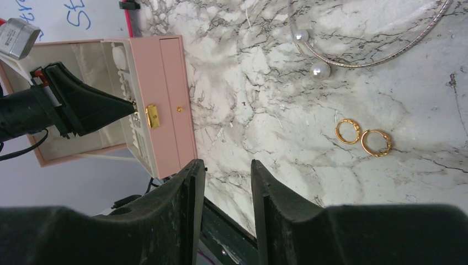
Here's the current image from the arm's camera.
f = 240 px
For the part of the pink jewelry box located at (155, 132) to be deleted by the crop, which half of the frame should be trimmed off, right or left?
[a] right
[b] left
b
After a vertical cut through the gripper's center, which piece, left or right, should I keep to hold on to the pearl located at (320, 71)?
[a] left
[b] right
b
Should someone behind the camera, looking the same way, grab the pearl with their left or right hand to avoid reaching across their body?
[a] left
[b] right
b
